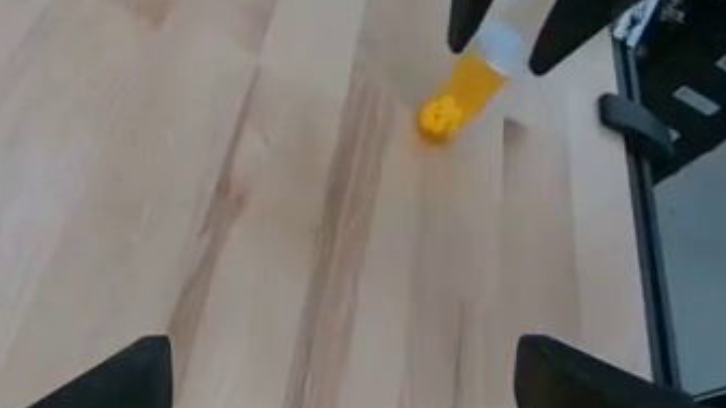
forward end effector travel left to the translucent orange bottle:
227 mm
left or right from the fingertips to the translucent orange bottle:
Right
TCP vertical move in camera frame for the translucent orange bottle:
Up
